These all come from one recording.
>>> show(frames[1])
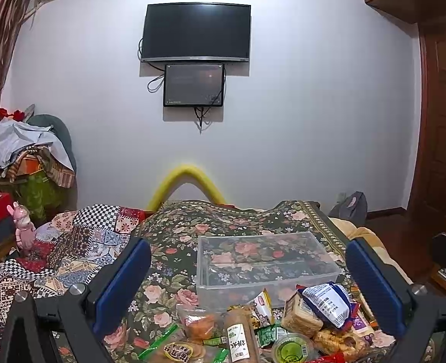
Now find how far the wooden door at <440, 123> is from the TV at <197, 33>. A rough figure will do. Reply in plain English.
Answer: As the crow flies, the TV at <197, 33> to the wooden door at <440, 123> is 7 ft.
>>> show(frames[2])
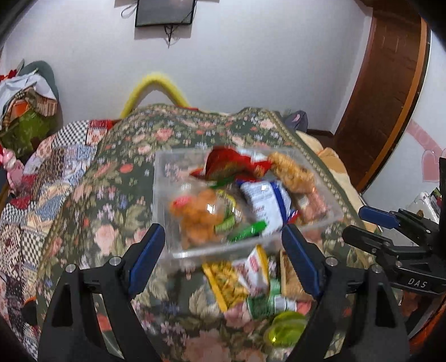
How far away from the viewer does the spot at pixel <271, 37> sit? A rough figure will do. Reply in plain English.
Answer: The depth of the spot at pixel <271, 37> is 3 ft.
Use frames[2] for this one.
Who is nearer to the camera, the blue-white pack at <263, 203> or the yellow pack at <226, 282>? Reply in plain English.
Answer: Of the blue-white pack at <263, 203> and the yellow pack at <226, 282>, the shallower in depth is the yellow pack.
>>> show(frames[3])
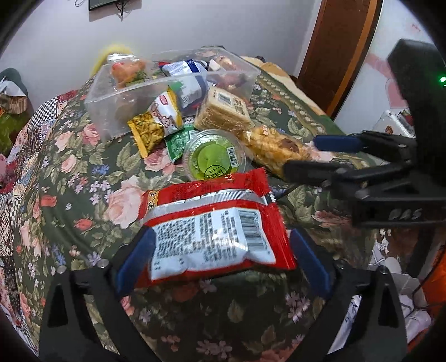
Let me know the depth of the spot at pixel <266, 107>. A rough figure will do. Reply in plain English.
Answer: The spot at pixel <266, 107> lies at roughly 1 ft from the camera.
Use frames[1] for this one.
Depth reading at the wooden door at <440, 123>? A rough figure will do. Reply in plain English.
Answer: The distance from the camera to the wooden door at <440, 123> comes out to 4 ft.
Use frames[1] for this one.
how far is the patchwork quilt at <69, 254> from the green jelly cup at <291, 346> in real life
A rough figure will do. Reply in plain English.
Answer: The estimated distance from the patchwork quilt at <69, 254> to the green jelly cup at <291, 346> is 3 ft.
